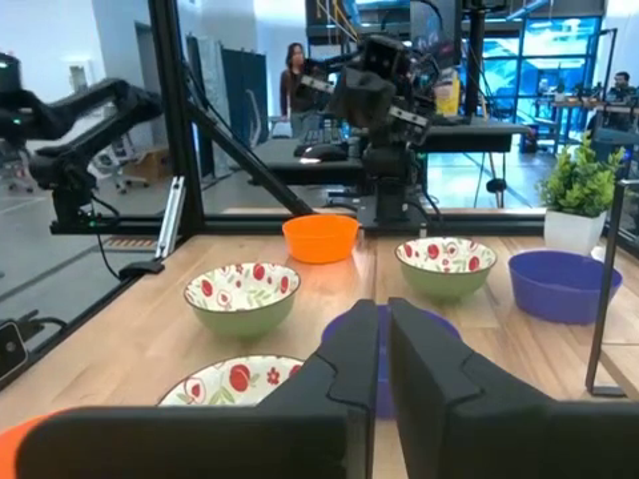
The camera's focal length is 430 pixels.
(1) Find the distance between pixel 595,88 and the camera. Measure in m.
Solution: 3.89
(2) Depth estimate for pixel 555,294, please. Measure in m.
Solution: 0.44
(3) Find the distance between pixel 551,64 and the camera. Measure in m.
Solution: 3.99
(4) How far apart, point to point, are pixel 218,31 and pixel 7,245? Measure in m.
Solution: 2.59
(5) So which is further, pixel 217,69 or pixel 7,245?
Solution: pixel 217,69
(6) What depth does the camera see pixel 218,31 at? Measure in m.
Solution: 4.15
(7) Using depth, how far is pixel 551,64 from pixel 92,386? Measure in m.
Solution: 4.69
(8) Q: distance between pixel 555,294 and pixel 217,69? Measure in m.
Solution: 4.05
